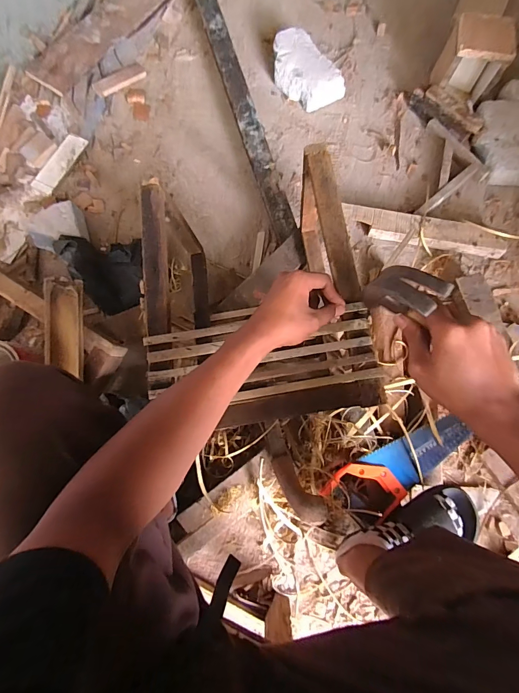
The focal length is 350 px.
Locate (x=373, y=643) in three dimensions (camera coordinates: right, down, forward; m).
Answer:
(0.121, 0.313, 0.373)

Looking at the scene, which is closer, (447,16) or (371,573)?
(371,573)

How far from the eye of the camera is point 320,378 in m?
0.452

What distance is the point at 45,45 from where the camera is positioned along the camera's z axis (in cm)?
96.7

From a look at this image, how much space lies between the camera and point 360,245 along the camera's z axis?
871mm

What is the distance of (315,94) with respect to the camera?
90.8cm

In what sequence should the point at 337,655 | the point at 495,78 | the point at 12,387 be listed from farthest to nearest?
the point at 495,78 → the point at 337,655 → the point at 12,387

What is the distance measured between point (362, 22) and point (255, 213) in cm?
67.8

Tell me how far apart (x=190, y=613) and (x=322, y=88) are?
3.650ft

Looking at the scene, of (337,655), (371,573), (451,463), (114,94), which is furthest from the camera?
(114,94)

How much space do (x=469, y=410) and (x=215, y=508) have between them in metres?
0.522

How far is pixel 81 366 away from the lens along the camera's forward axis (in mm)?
703

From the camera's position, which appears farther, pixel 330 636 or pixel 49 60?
pixel 49 60

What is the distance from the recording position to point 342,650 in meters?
0.384

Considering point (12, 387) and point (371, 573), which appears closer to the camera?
point (12, 387)

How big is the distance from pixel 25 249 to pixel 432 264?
989 mm

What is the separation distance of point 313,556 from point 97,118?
3.936 ft

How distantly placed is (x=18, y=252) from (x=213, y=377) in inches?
30.89

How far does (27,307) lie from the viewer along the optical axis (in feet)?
2.446

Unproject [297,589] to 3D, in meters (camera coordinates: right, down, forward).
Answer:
(0.077, 0.490, 0.712)

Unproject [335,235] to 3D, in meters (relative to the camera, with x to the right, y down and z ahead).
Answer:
(0.103, -0.151, 0.480)

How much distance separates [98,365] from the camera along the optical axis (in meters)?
0.698

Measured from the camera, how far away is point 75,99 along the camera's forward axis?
3.079 ft
